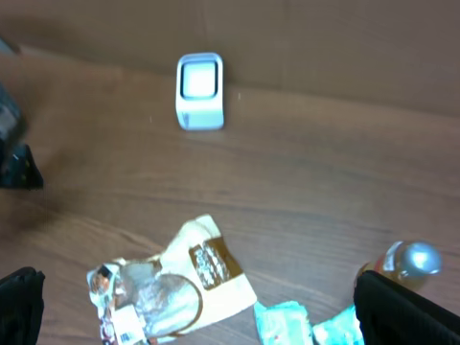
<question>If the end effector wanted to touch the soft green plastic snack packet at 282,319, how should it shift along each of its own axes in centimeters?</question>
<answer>Right by 9.9 cm, then down by 27.8 cm, then forward by 22.0 cm.</answer>
